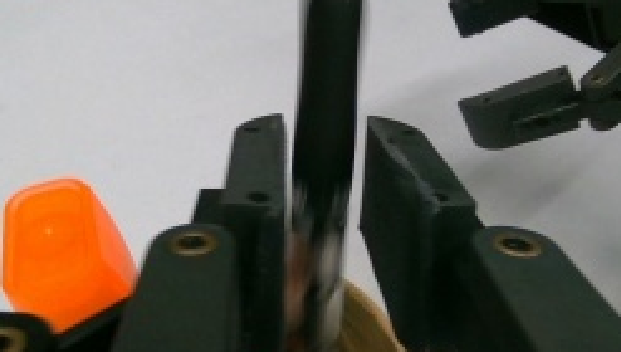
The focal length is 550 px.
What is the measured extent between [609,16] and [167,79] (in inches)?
9.54

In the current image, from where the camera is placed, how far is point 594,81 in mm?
191

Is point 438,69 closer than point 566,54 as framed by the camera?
Yes

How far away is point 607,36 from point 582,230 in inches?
3.98

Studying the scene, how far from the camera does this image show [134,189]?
26.4 centimetres

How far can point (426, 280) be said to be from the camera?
0.081 meters

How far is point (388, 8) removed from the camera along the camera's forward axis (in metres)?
0.466

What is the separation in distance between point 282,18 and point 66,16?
0.158 m

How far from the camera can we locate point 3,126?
0.282 meters

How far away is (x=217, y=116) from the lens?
31.7 cm

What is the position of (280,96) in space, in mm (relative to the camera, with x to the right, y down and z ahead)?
(-19, -50, 343)

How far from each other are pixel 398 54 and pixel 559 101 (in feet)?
0.716

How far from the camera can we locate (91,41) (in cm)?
35.7

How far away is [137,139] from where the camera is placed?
292 mm

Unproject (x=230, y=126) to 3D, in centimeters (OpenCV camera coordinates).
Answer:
(-4.6, -2.8, 31.2)

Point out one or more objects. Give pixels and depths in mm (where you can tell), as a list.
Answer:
- black pen (328, 109)
- orange cap (64, 245): 79 mm

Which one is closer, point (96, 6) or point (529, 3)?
point (529, 3)

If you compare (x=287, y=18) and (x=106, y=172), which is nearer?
(x=106, y=172)
